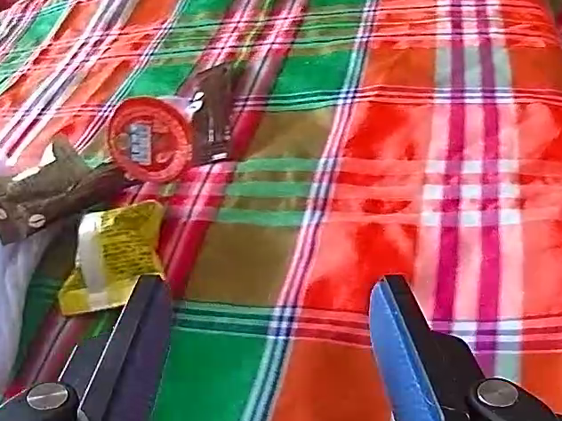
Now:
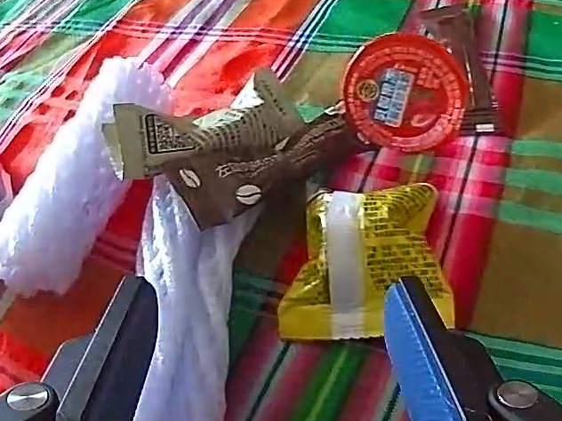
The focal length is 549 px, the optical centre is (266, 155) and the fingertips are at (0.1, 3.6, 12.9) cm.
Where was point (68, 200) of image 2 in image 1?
out of view
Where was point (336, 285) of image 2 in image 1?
[87, 274]
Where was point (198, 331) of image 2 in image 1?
[1, 314]
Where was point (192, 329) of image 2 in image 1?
out of view
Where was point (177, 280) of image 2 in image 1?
out of view
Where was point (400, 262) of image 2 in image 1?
[124, 253]
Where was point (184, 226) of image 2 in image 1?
out of view
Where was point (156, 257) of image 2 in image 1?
out of view
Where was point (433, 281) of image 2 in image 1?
[149, 264]
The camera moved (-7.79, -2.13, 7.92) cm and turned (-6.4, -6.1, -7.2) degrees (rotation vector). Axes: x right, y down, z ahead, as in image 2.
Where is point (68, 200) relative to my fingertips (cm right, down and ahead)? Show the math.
Same point in image 1: out of view, so can't triangulate
Estimated depth ≈ 18.3 cm
Right of the camera ≈ -6.9 cm
Down from the camera ≈ 1.6 cm
Offset = (right, down, depth) - fingertips = (-6.9, 1.6, 18.3) - (0.1, 3.6, 12.9) = (-7.0, -2.0, 5.4) cm
Would the fingertips close on that exact spot? no
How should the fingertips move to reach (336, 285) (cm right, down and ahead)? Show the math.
Same point in image 1: (87, 274)
Lens distortion: too large to triangulate
Estimated depth ≈ 15.7 cm
Right of the camera = (x - centre x) · depth / focal length = (336 - 266) · 15.7 / 549 = 2.0 cm
Down from the camera = (y - centre y) · depth / focal length = (285 - 155) · 15.7 / 549 = 3.7 cm
Offset = (right, down, depth) - fingertips = (2.0, 3.7, 15.7) - (0.1, 3.6, 12.9) = (1.9, 0.1, 2.8) cm
Would the fingertips close on that exact spot? no
